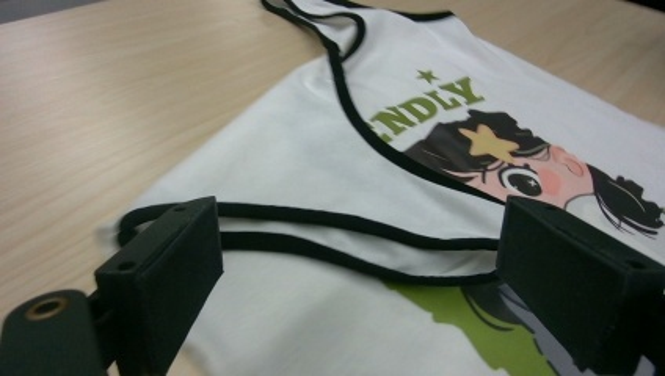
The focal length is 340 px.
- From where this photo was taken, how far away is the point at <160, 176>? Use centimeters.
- about 19.7 cm
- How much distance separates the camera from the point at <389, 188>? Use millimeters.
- about 189 mm
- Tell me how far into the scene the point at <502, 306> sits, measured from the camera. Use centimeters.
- about 15.3 cm
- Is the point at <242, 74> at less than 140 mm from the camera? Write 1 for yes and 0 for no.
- 0
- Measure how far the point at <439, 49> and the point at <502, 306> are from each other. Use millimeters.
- about 228 mm
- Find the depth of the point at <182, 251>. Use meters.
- about 0.076 m
